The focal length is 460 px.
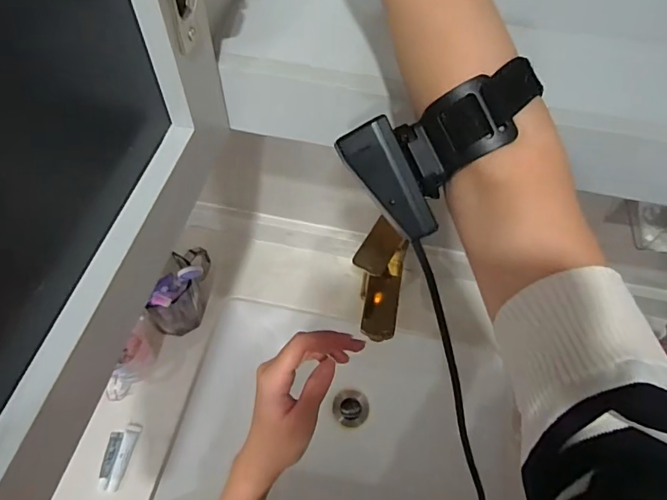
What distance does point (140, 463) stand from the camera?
56.2 centimetres

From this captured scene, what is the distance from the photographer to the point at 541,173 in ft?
0.70

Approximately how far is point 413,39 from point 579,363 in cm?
17.0

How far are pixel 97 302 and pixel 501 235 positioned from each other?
20.8 centimetres

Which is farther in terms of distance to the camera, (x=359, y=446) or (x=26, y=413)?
(x=359, y=446)

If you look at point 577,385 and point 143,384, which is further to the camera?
point 143,384

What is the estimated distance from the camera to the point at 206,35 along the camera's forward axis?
0.973ft

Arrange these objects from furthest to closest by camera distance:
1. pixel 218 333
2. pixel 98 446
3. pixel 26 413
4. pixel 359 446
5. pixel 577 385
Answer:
pixel 359 446 → pixel 218 333 → pixel 98 446 → pixel 26 413 → pixel 577 385

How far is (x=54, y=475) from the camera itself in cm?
23.5

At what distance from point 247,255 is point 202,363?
17.8cm

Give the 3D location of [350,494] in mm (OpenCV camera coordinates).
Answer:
(26, 384, 722)

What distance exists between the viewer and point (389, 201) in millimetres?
251

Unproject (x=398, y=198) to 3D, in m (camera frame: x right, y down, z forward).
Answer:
(0.035, -0.028, 0.250)

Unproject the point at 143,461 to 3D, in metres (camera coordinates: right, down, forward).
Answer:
(-0.233, 0.260, 0.564)

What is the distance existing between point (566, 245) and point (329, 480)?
64.9 centimetres

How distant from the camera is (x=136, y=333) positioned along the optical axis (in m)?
0.55

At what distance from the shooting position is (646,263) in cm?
62.8

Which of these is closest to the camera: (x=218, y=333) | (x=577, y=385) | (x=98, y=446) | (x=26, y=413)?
(x=577, y=385)

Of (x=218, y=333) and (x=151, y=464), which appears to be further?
(x=218, y=333)

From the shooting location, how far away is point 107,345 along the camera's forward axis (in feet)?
0.85

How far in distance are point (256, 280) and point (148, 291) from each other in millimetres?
406

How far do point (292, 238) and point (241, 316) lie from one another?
14.7 cm

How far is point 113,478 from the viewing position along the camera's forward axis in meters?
0.54
